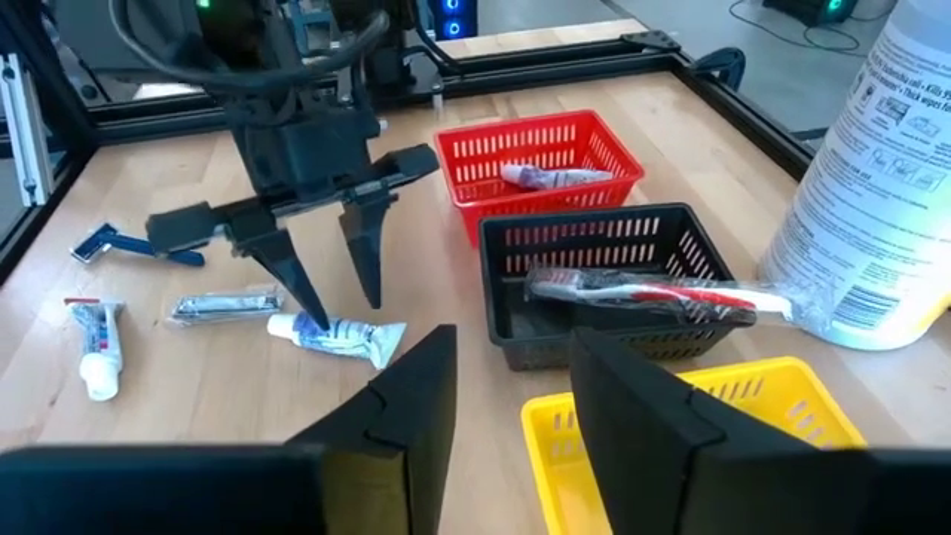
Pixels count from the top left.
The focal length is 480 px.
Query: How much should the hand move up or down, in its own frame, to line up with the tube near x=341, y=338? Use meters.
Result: down by 0.101 meters
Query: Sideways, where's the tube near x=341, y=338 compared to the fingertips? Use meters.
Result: left by 0.098 meters
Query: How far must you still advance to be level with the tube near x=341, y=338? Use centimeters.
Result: about 18.5 centimeters
